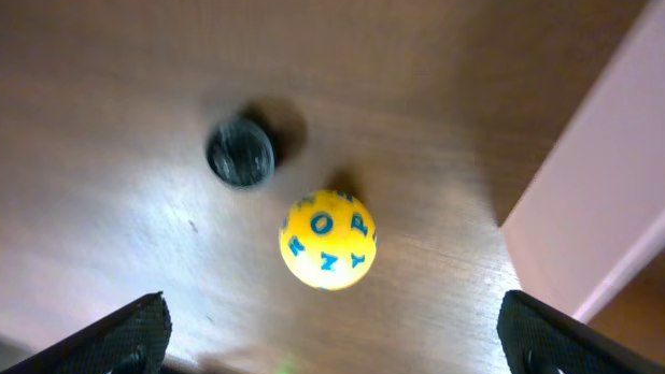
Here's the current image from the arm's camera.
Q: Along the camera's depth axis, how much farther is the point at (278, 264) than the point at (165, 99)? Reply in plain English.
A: Depth difference is 40 mm.
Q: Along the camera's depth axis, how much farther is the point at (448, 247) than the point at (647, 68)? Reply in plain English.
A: Depth difference is 94 mm.
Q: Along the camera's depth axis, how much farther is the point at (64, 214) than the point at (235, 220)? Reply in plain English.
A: Depth difference is 50 mm.
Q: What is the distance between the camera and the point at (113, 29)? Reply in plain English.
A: Roughly 251 mm from the viewpoint.
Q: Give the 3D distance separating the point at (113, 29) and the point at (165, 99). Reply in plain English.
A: Best guess: 58 mm.
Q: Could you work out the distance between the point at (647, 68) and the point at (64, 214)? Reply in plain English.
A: 460 mm or so.
